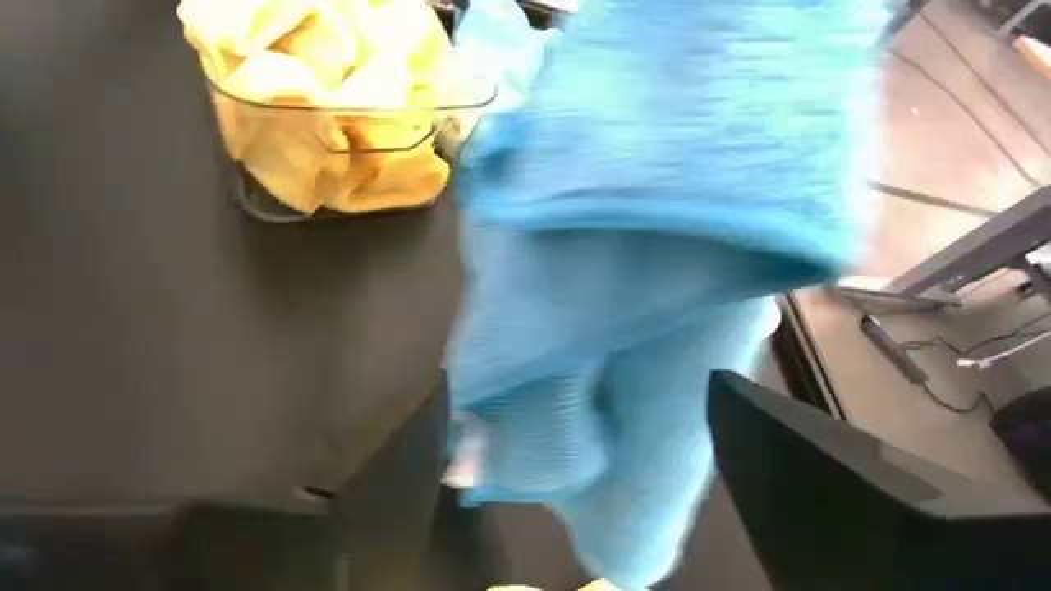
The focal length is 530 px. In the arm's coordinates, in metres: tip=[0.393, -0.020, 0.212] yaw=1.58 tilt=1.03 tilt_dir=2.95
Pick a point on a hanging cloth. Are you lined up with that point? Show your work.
Hanging cloth: pixel (659, 312)
Spot straight below the gripper: (520, 455)
Offset right in the picture ≈ 0.011 m
Offset up in the picture ≈ 0.012 m
Picture right, in the arm's axes = (cos(yaw), sin(yaw)) = (cos(1.58), sin(1.58)) = (-0.009, 1.000)
Picture up, in the arm's axes = (-sin(yaw), cos(yaw)) = (-1.000, -0.009)
Move = offset right × picture right + offset up × picture up = 0.011 × (-0.009, 1.000) + 0.012 × (-1.000, -0.009) = (-0.012, 0.011) m
Goal = tip + move = (0.393, -0.020) + (-0.012, 0.011) = (0.381, -0.009) m
Length of the move = √((-0.012)² + 0.011²) = 0.016 m
Lined up (within 0.02 m)? 0.016 < 0.02, so yes
